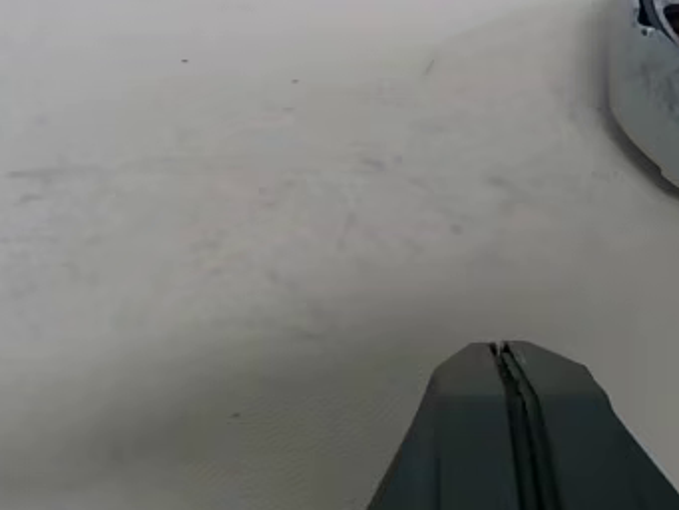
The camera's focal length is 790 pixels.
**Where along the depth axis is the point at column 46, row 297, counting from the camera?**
0.139 metres

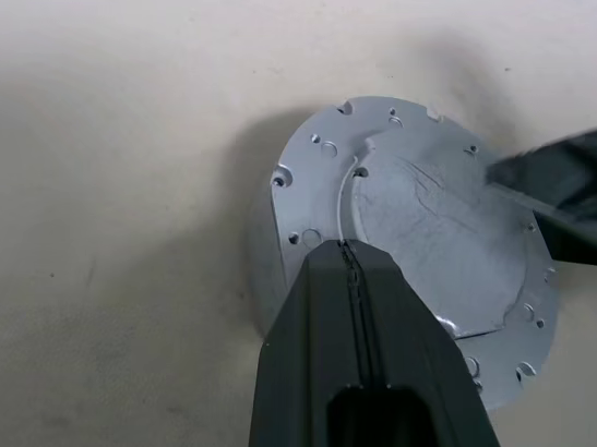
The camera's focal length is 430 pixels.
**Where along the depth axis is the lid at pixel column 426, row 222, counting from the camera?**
0.119 metres

